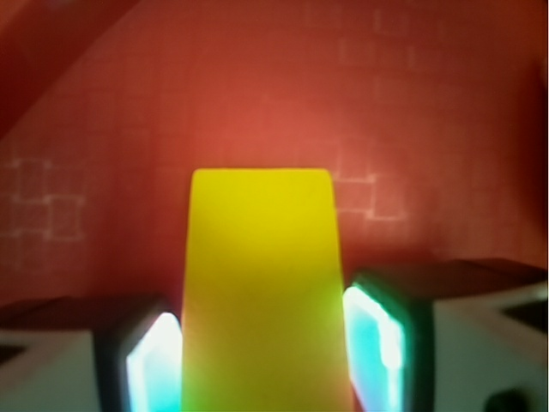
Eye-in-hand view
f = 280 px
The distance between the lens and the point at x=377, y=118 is 78 millimetres.
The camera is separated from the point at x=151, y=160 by 77 millimetres.
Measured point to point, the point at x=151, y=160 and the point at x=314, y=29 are 58 millimetres apart.
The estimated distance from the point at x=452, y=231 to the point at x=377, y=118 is 40 millimetres.
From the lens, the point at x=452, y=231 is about 80 millimetres away.
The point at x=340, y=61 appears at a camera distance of 77 millimetres.
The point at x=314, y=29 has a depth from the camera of 76 millimetres.
